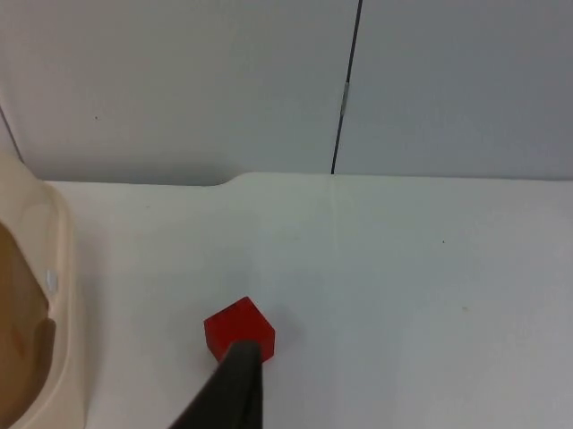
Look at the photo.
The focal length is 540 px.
the grey partition wall located at (269, 80) vs the red block located at (237, 328) nearer camera ... the red block
the surface at (500, 133) depth ... 675 millimetres
farther from lens, the surface at (562, 369) or the surface at (110, 121) ... the surface at (110, 121)
the surface at (195, 49) depth estimate ... 583 millimetres
